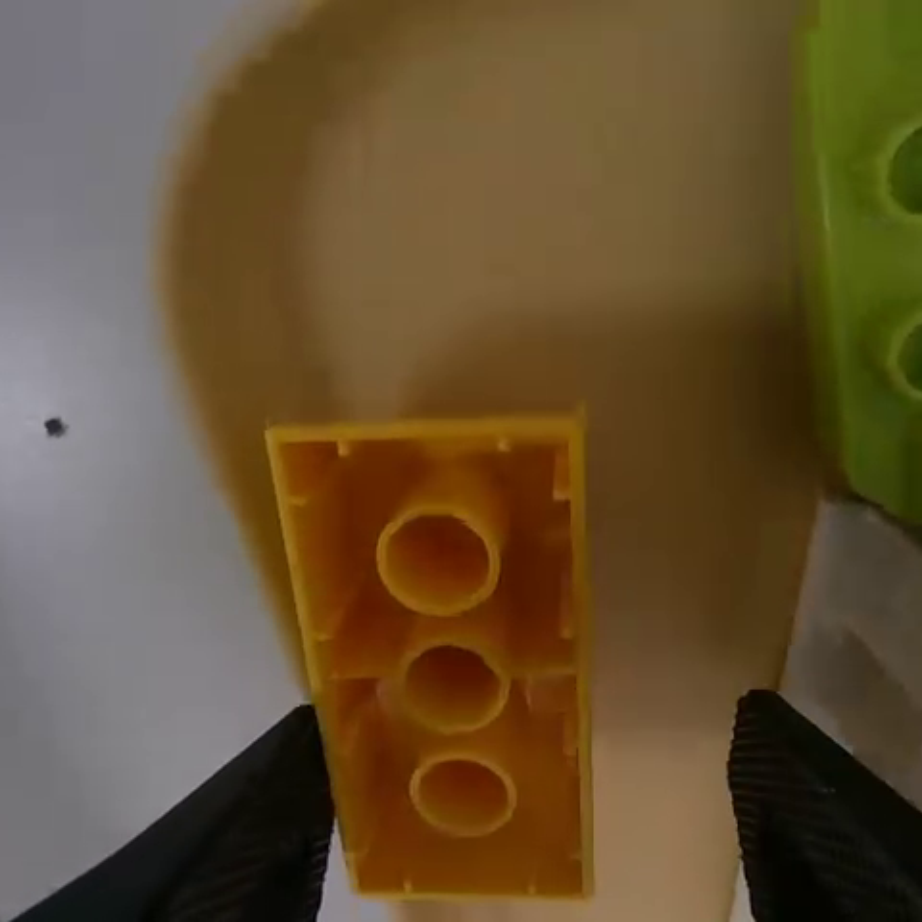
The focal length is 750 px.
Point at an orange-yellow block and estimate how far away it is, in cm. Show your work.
Location: (435, 536)
Endpoints: (308, 665), (586, 655)
Apparent span = √((586 − 308)² + (665 − 655)²) = 278 px
Actual span ≈ 3.2 cm
Distance from the camera = focal length × actual span ÷ apparent span = 750 × 3.2 ÷ 278 = 8.6 cm
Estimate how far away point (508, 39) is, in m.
0.087
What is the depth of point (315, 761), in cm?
8.6
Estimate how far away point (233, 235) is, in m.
0.097
